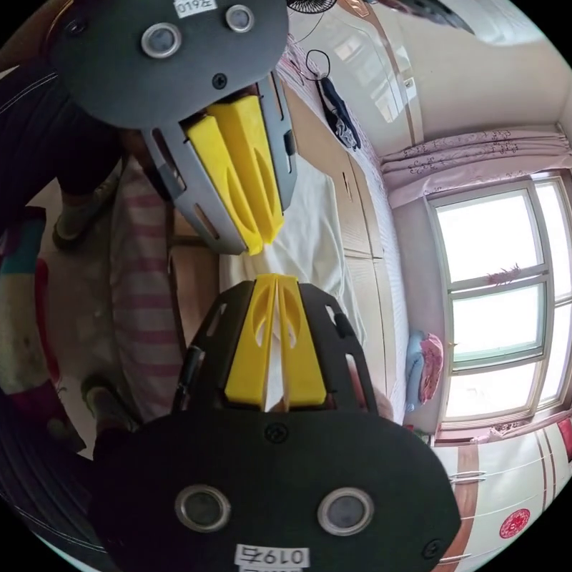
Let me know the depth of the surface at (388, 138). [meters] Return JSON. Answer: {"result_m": 2.12}
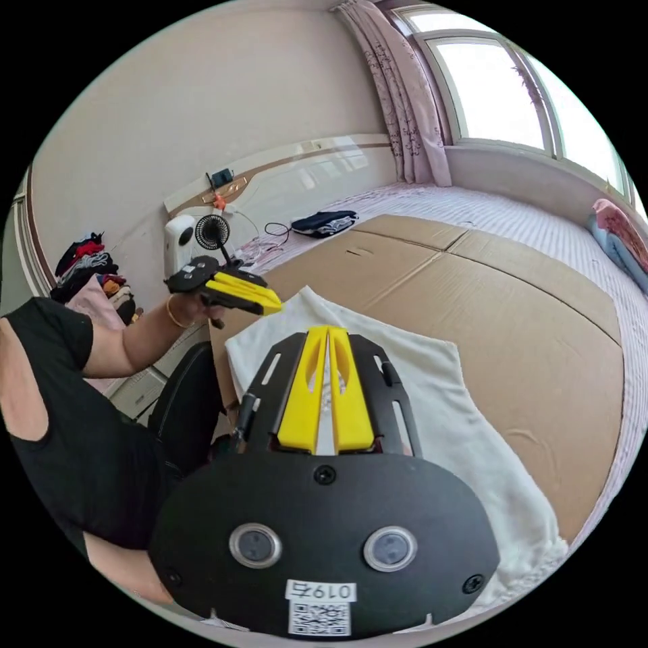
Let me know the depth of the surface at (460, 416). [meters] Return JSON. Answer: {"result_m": 0.29}
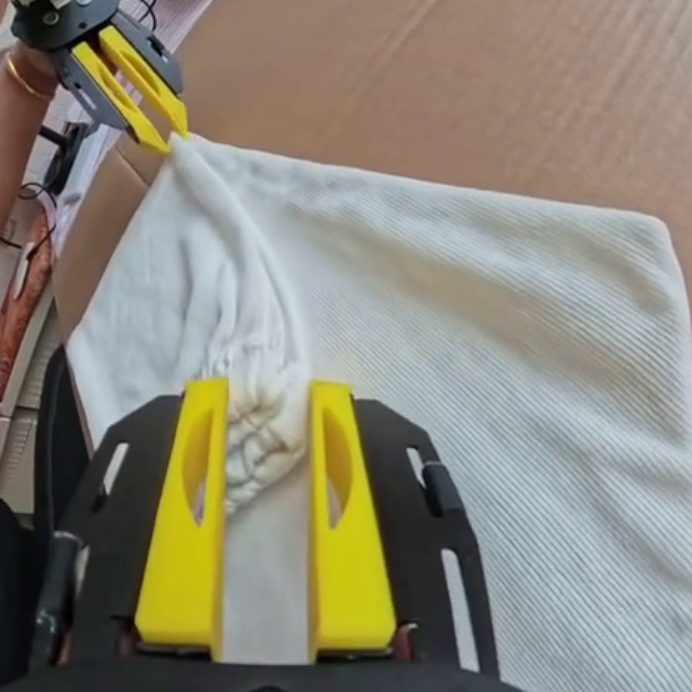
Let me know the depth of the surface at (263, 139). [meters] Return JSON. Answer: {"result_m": 0.44}
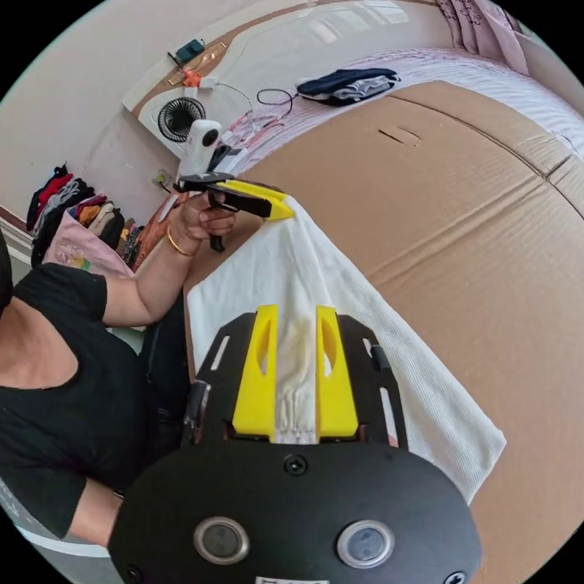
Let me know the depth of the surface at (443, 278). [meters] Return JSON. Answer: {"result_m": 0.26}
